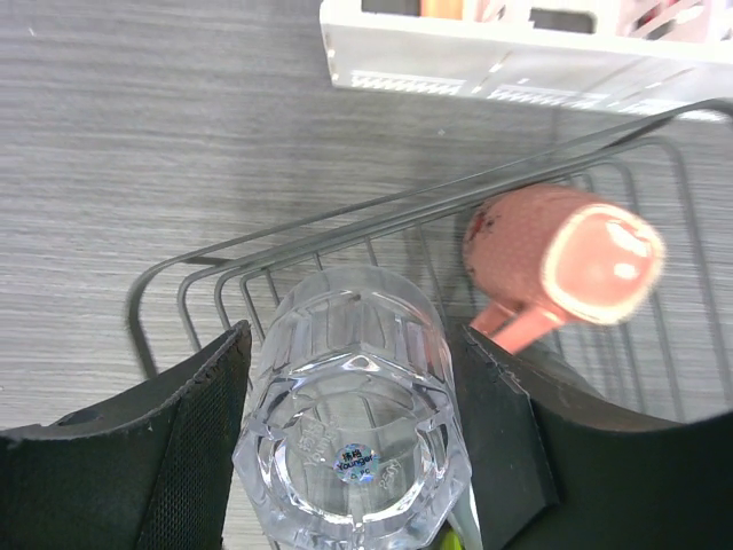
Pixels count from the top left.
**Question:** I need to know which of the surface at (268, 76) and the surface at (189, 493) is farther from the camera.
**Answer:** surface at (268, 76)

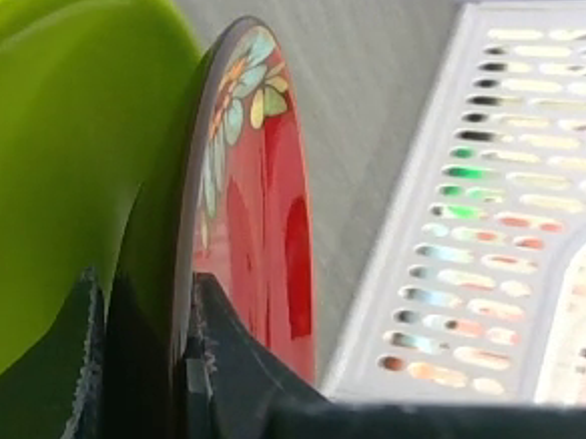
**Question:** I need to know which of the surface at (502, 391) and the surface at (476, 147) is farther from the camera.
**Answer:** surface at (476, 147)

